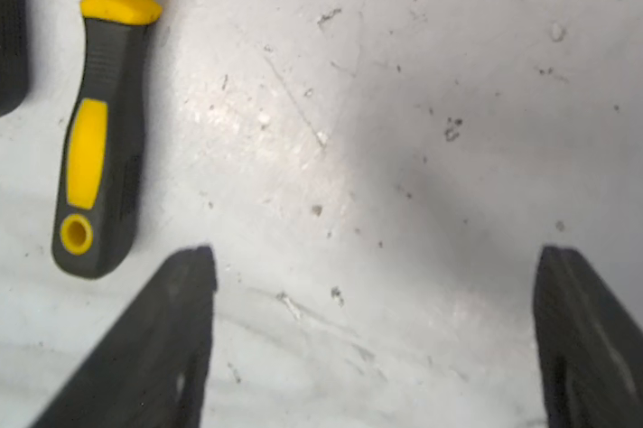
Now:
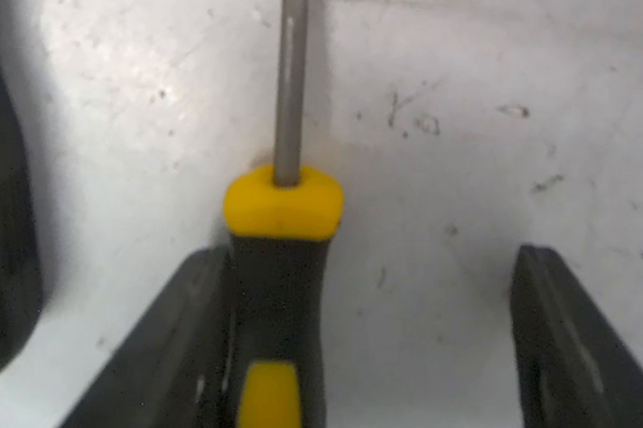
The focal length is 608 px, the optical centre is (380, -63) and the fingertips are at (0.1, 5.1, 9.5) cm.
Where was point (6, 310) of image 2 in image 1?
[1, 77]
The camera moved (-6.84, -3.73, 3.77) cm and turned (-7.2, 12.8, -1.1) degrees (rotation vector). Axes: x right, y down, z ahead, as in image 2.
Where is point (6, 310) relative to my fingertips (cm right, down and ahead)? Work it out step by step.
Match in image 1: (1, 77)
Lens distortion: small
Without the rotation = (1, 77) rotated by (7.2, -12.8, 1.1) degrees = (-212, 7)
Shift in y = 7 - 310 = -303 px
Pixels from centre = 7 - (-63) = 70 px
Depth = (focal length * move down - pixels from centre * move ahead) / shift = (608 * (-3.73) - 70 * 3.77) / (-303) = (-2267.84 - 263.9) / (-303) = -2531.74 / (-303) = 8.4 cm
Right of the camera: about -5.1 cm
Down from the camera: about 4.8 cm
From the fingertips = (right, down, depth) - fingertips = (-5.1, 4.8, 8.4) - (0.1, 5.1, 9.5) = (-5.2, -0.3, -1.1) cm
Would the fingertips close on that exact spot? no
